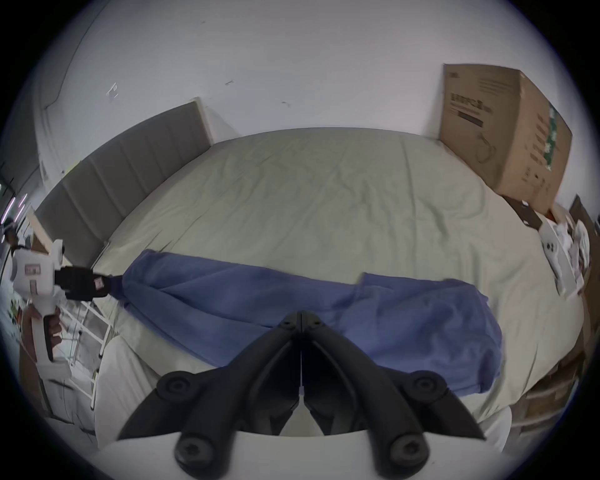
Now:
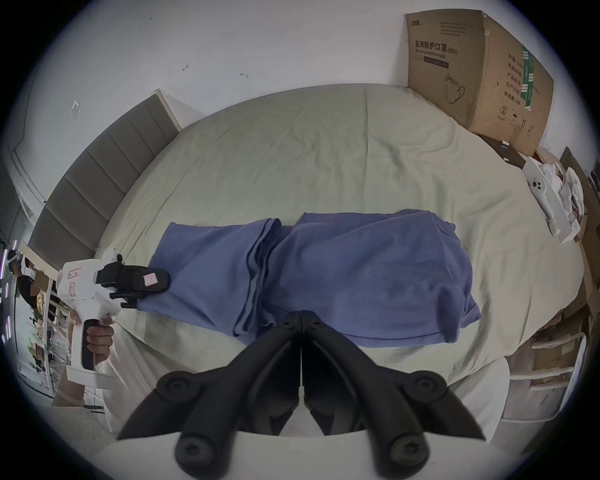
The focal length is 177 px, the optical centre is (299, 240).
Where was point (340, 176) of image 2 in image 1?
[393, 237]
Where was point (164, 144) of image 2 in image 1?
[195, 155]
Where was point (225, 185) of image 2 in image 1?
[271, 222]
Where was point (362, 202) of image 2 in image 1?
[414, 268]
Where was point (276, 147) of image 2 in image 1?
[325, 190]
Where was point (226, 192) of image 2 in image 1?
[273, 230]
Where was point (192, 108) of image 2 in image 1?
[228, 124]
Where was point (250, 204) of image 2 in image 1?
[302, 251]
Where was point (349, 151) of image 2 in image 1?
[399, 210]
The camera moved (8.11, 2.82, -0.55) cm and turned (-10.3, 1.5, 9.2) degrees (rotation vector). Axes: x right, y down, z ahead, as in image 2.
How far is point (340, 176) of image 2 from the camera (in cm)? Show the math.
Same point in image 1: (393, 237)
Lens distortion: too large to triangulate
Depth: about 28.9 cm
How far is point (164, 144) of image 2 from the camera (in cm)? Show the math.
Same point in image 1: (195, 155)
Lens distortion: too large to triangulate
Depth: about 80.0 cm
